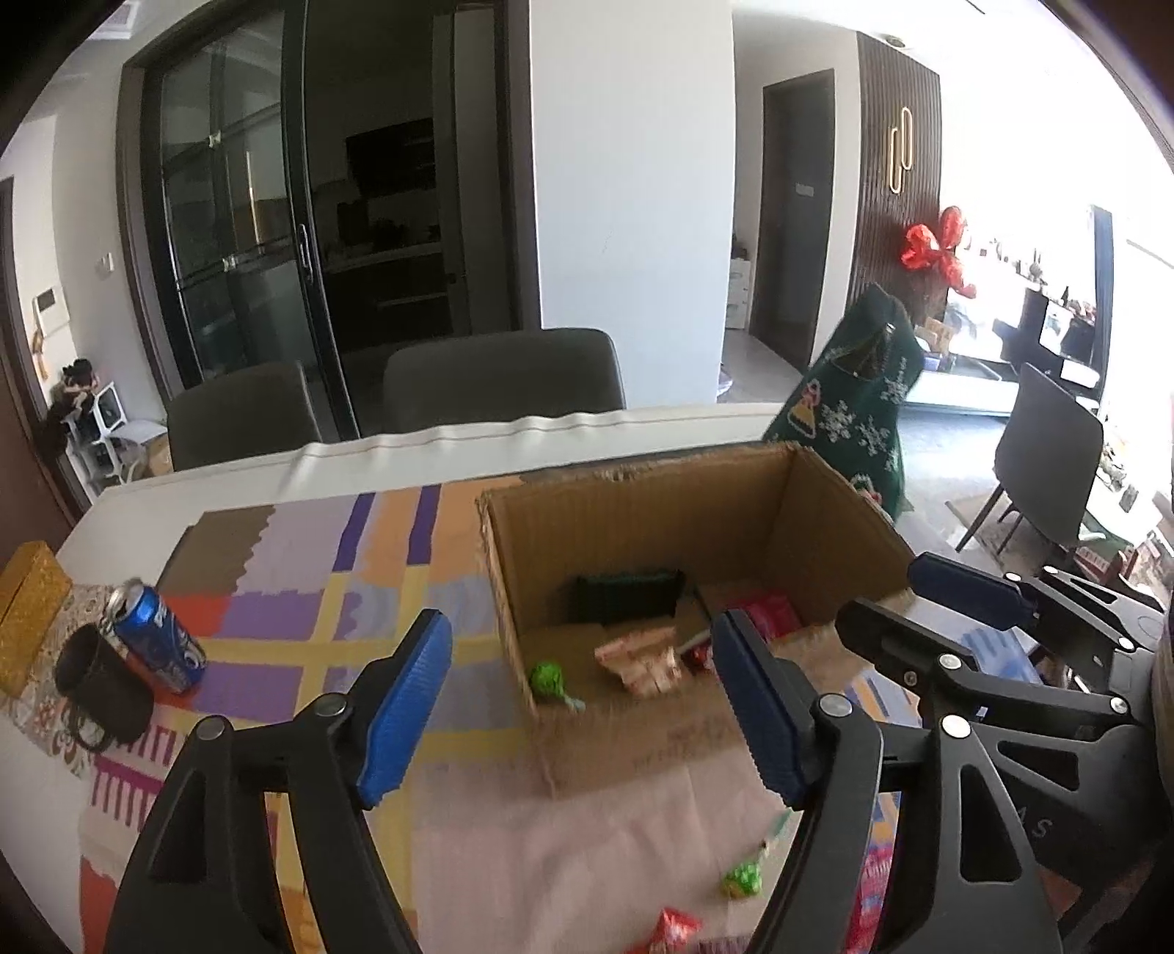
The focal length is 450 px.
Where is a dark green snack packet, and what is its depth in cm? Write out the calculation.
Position in the image: (628, 596)
Endpoints: (568, 603), (681, 593)
Size in the image = √((681 − 568)² + (603 − 593)²) = 113 px
Physical size ≈ 8.7 cm
Distance from the camera = focal length × physical size ÷ size in the image = 450 × 8.7 ÷ 113 = 34.6 cm
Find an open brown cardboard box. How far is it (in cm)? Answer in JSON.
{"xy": [661, 507], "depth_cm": 30.0}
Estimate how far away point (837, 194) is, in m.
1.80
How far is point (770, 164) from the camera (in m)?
2.41
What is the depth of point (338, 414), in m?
1.45
